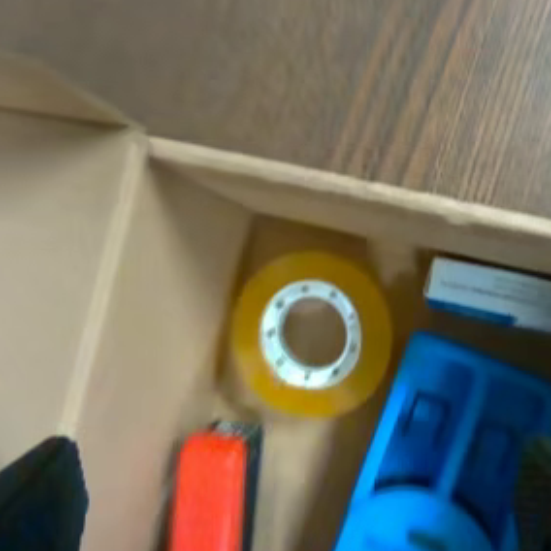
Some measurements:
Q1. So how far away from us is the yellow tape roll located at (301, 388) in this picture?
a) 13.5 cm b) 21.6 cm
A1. b

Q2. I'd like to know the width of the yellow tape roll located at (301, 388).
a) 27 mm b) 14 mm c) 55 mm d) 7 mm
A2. c

